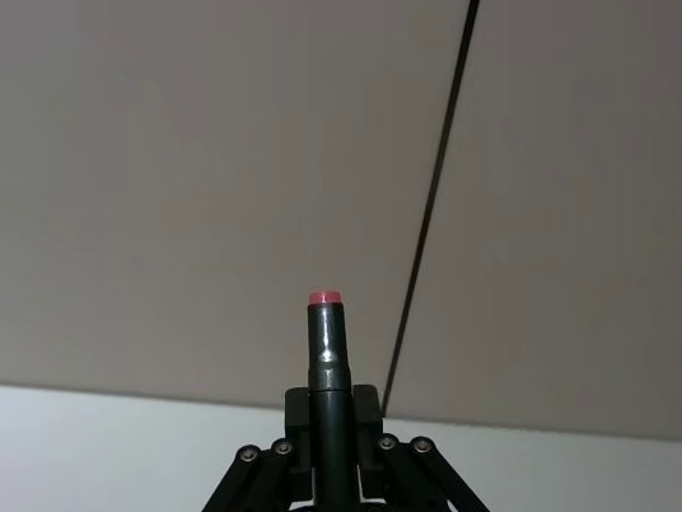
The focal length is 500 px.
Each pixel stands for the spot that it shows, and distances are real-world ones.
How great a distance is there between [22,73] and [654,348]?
37.8 centimetres

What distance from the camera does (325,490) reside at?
14.8 centimetres

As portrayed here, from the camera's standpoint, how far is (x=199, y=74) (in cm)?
21.9

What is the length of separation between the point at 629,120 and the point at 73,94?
252 mm

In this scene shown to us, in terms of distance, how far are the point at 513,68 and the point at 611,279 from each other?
138 millimetres

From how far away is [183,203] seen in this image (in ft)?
0.863

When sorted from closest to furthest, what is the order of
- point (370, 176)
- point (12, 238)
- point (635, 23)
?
1. point (635, 23)
2. point (370, 176)
3. point (12, 238)

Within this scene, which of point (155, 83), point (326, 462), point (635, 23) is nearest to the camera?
point (326, 462)

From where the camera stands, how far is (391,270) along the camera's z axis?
0.285 metres

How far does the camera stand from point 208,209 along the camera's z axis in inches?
10.45

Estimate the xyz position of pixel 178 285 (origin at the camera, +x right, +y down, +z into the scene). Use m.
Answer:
(-0.099, 0.018, 0.302)

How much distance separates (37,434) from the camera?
0.345m

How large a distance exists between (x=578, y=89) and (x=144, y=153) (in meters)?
0.202

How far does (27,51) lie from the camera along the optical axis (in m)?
0.216

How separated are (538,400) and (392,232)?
18.1 centimetres

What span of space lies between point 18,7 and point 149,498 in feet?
0.946

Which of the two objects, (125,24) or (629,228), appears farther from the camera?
(629,228)

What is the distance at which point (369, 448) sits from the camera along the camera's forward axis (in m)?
0.153

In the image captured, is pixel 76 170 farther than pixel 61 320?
No

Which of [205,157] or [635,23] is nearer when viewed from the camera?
[635,23]

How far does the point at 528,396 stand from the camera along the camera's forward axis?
1.157 feet

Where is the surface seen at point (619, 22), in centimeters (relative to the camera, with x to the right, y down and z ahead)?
(10.8, -9.1, 19.8)

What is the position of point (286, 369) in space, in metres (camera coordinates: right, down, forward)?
(-0.038, 0.079, 0.347)
